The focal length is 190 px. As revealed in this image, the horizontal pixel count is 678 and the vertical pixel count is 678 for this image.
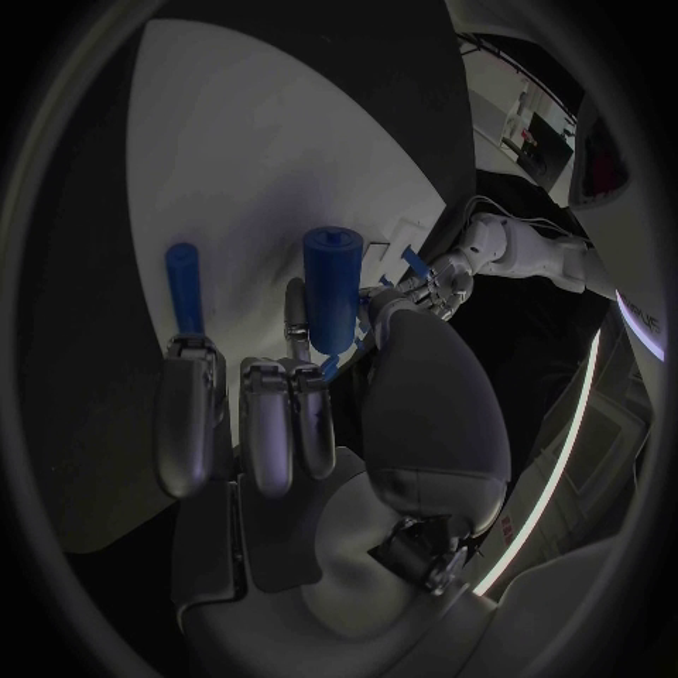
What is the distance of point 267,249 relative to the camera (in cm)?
10.4

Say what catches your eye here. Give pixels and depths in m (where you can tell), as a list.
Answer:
- thinner blue peg [181, 280]: 0.064 m
- blue cylinder [334, 287]

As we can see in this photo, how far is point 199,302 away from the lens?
8.0 cm

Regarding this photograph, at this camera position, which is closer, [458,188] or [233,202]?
[233,202]

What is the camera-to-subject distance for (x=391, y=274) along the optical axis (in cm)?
29.5

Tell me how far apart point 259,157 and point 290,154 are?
16mm

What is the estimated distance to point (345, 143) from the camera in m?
0.09

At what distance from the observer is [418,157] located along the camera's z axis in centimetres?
13.7

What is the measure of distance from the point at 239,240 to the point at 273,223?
0.02 meters

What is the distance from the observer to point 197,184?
55 millimetres

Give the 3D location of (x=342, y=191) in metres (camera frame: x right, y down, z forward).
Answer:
(0.006, -0.079, 0.113)

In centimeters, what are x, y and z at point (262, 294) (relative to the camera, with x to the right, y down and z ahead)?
(-4.9, -2.5, 12.5)

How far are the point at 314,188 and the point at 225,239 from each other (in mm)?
55

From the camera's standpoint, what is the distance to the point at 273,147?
2.62 inches

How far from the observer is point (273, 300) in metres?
0.14

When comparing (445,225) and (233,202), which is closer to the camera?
(233,202)

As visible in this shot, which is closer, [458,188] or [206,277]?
[206,277]

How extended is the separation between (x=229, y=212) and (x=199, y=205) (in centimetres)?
1.5
